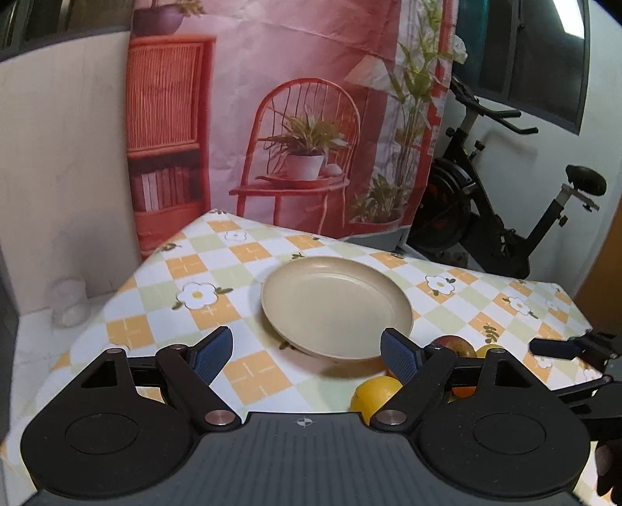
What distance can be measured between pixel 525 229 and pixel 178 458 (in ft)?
5.491

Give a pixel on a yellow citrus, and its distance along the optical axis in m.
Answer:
[375, 393], 0.227 m

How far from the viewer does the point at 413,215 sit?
140.1cm

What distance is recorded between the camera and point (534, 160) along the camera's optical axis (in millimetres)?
1079

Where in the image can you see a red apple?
(453, 344)

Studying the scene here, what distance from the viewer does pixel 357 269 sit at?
1.447 feet

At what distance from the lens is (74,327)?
33.23 inches

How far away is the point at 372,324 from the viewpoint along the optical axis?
0.365 m

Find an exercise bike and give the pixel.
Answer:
(500, 217)

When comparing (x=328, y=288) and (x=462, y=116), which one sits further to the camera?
(x=462, y=116)

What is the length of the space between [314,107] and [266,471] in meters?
0.918

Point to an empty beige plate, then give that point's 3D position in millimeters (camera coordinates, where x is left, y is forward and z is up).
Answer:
(337, 308), at (-43, 385, -61)

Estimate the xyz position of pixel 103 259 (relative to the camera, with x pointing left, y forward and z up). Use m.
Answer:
(0.777, 0.926, 0.011)

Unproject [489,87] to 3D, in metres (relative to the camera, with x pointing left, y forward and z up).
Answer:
(-1.142, 1.286, 1.085)

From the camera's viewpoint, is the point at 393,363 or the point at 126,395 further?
the point at 393,363

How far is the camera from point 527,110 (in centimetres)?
107.3

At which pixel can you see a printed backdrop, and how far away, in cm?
(311, 116), 81.6 cm

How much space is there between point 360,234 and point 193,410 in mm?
1226

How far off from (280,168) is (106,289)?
2.774 ft

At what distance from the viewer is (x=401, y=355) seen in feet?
0.374

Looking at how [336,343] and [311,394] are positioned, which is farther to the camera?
[336,343]

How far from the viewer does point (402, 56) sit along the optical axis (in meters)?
0.849
